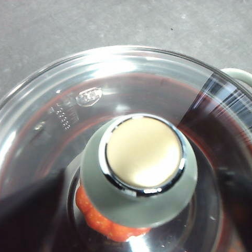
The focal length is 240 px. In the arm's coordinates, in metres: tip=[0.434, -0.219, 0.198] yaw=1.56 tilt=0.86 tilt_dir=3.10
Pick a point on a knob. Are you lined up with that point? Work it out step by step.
Knob: at (143, 168)
Going straight down, the gripper lands at: (141, 174)
Offset right in the picture ≈ 0.000 m
Offset up in the picture ≈ -0.001 m
Picture right, in the arm's axes = (cos(yaw), sin(yaw)) = (cos(1.56), sin(1.56)) = (0.011, 1.000)
Picture up, in the arm's axes = (-sin(yaw), cos(yaw)) = (-1.000, 0.011)
Move = offset right × picture right + offset up × picture up = 0.000 × (0.011, 1.000) + (-0.001) × (-1.000, 0.011) = (0.001, 0.000) m
New position = tip + move = (0.434, -0.219) + (0.001, 0.000) = (0.435, -0.219) m
Distance to move = √(0.001² + 0.000²) = 0.001 m
Lined up (within 0.02 m)? 0.001 < 0.02, so yes
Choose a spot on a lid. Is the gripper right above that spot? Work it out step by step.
Lid: at (49, 115)
Going straight down, the gripper lands at: (141, 174)
Offset right in the picture ≈ -0.077 m
Offset up in the picture ≈ 0.065 m
Picture right, in the arm's axes = (cos(yaw), sin(yaw)) = (cos(1.56), sin(1.56)) = (0.011, 1.000)
Picture up, in the arm's axes = (-sin(yaw), cos(yaw)) = (-1.000, 0.011)
Move = offset right × picture right + offset up × picture up = -0.077 × (0.011, 1.000) + 0.065 × (-1.000, 0.011) = (-0.066, -0.076) m
New position = tip + move = (0.434, -0.219) + (-0.066, -0.076) = (0.368, -0.295) m
Distance to move = √((-0.066)² + (-0.076)²) = 0.101 m
Lined up (within 0.02 m)? 0.101 ≥ 0.02, so no
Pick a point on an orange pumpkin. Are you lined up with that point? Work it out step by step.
Orange pumpkin: at (104, 224)
Going straight down, the gripper lands at: (141, 174)
Offset right in the picture ≈ -0.012 m
Offset up in the picture ≈ -0.033 m
Picture right, in the arm's axes = (cos(yaw), sin(yaw)) = (cos(1.56), sin(1.56)) = (0.011, 1.000)
Picture up, in the arm's axes = (-sin(yaw), cos(yaw)) = (-1.000, 0.011)
Move = offset right × picture right + offset up × picture up = -0.012 × (0.011, 1.000) + (-0.033) × (-1.000, 0.011) = (0.033, -0.012) m
New position = tip + move = (0.434, -0.219) + (0.033, -0.012) = (0.467, -0.231) m
Distance to move = √(0.033² + (-0.012)²) = 0.035 m
Lined up (within 0.02 m)? 0.035 ≥ 0.02, so no
